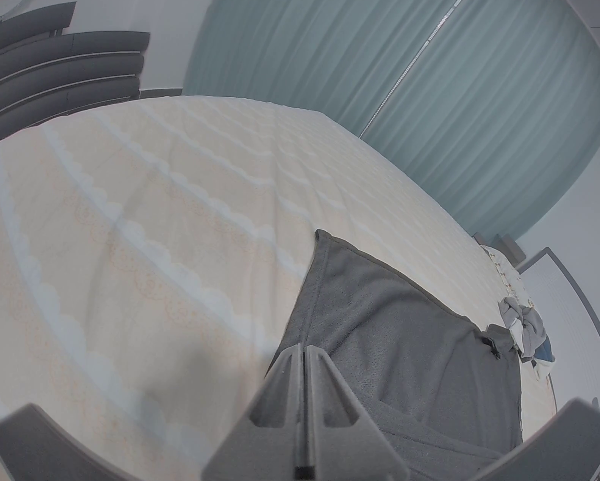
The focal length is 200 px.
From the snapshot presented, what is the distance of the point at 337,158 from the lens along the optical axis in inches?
19.86

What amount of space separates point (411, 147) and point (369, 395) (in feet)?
5.004

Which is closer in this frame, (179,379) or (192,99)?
(179,379)

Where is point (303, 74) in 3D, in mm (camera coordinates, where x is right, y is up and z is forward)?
(25, 1204, 1179)

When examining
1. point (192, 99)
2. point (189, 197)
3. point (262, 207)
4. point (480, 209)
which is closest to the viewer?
point (189, 197)

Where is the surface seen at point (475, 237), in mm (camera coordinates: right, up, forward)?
(1540, 45, 1373)

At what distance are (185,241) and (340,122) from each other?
147.3 cm

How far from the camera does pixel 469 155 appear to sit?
1.069 metres

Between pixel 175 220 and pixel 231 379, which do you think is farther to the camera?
pixel 175 220

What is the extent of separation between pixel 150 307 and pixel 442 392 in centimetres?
27.9

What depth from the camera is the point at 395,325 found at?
178mm

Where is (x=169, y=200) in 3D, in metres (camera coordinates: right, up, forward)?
(-0.119, 0.038, 0.159)

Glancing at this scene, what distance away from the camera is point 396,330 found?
173 mm

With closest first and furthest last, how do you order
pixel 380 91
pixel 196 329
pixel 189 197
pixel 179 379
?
pixel 179 379 → pixel 196 329 → pixel 189 197 → pixel 380 91

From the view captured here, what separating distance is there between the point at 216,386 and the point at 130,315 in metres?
0.066

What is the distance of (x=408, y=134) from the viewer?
3.830ft

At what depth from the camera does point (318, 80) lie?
1.179 metres

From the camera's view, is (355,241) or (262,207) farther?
(355,241)

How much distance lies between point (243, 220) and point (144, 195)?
9.6 centimetres

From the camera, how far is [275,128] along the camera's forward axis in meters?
0.443

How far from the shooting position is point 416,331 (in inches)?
7.32

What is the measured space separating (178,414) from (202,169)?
228 millimetres

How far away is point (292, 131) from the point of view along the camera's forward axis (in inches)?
19.20
